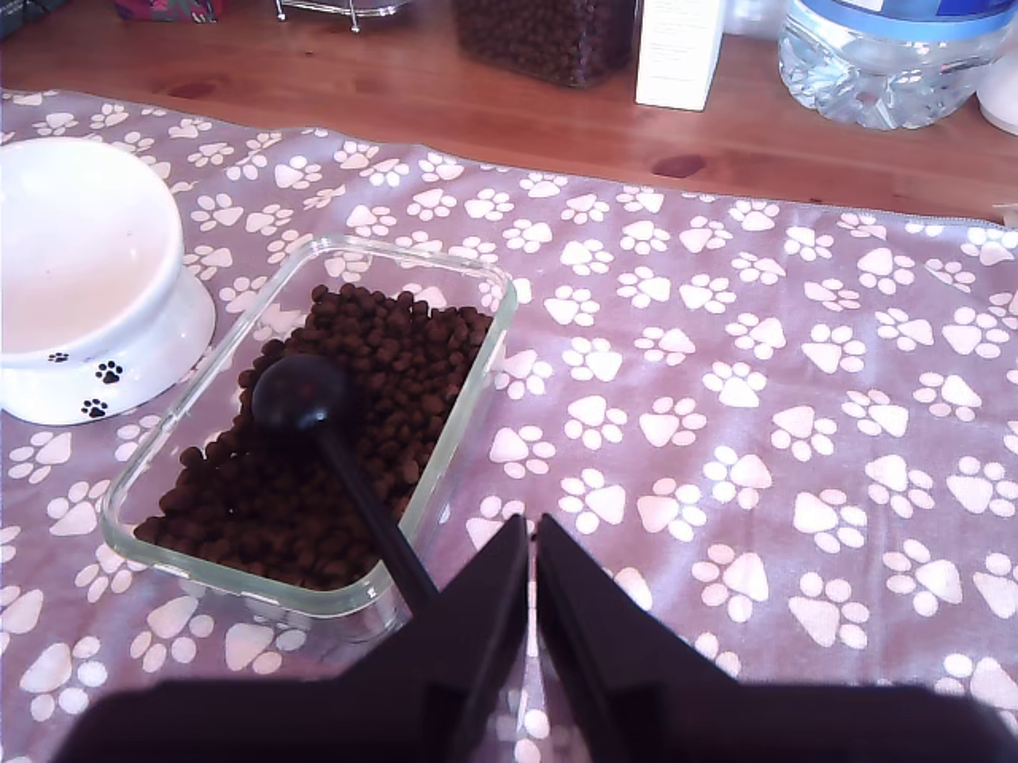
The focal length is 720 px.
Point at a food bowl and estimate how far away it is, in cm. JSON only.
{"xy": [107, 318], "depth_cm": 34.3}
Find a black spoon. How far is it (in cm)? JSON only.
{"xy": [306, 396], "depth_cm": 30.4}
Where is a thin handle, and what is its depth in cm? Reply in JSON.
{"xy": [411, 579], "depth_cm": 24.0}
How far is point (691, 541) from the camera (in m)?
0.322
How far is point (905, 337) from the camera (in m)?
0.399
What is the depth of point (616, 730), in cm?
7.0
